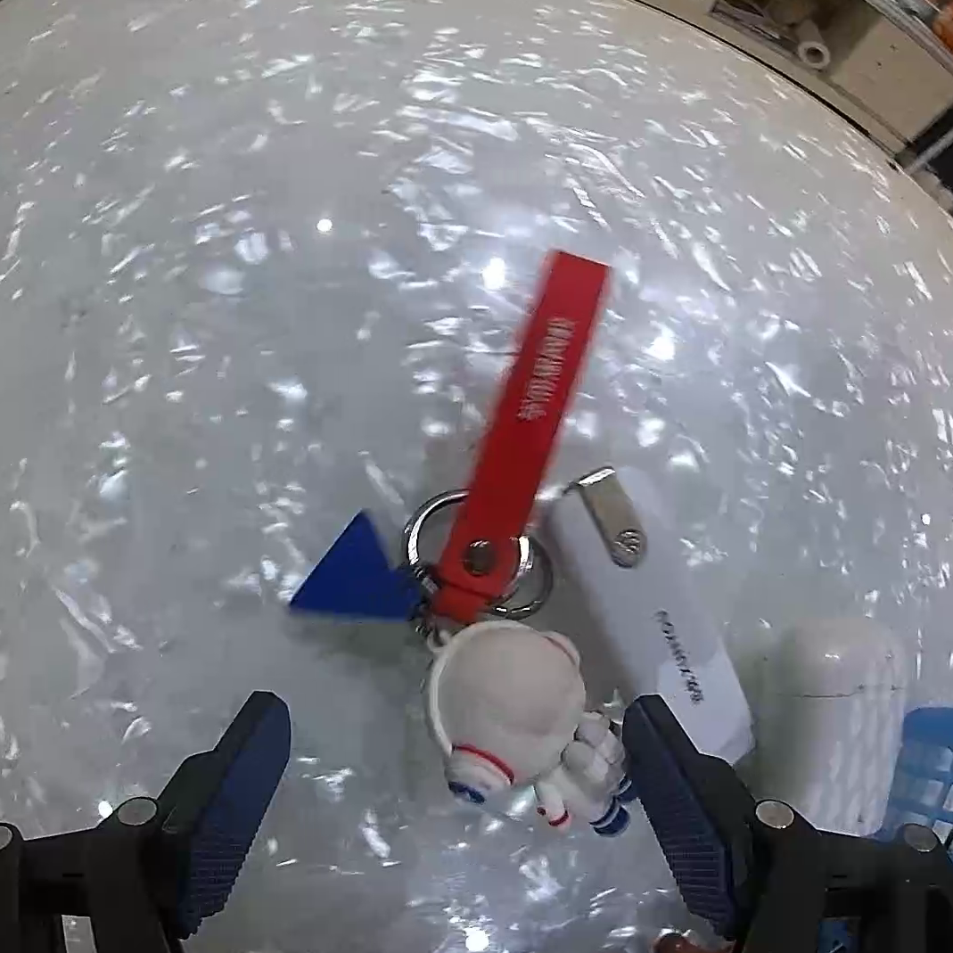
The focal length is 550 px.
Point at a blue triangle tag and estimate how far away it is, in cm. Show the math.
Position in the image: (357, 582)
Edge pixels: (321, 557), (404, 622)
Span in pixels = √((404 − 321)² + (622 − 557)²) = 105 px
True span ≈ 2.4 cm
Depth = focal length × true span ÷ span in pixels = 550 × 2.4 ÷ 105 = 12.6 cm
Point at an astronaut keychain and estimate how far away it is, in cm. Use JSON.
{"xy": [508, 711], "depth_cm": 10.4}
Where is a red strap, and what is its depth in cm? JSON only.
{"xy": [539, 413], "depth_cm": 11.4}
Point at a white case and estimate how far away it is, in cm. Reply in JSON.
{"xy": [833, 707], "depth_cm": 11.3}
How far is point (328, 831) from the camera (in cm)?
12.2
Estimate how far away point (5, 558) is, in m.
0.12
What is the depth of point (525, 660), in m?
0.11
